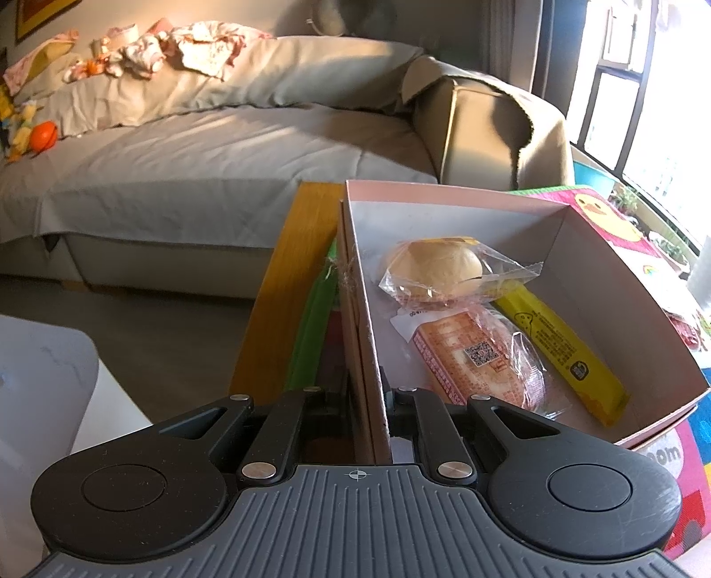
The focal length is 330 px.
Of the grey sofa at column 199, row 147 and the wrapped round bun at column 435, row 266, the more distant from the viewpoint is the grey sofa.
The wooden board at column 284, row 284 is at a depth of 9.8 in.
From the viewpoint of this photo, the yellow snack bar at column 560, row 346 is 7.3 in away.
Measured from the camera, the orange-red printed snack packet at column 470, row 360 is 6.2 in away.
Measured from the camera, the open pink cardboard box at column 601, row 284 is 7.7 in away.
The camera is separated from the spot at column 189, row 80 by 37.5 in.
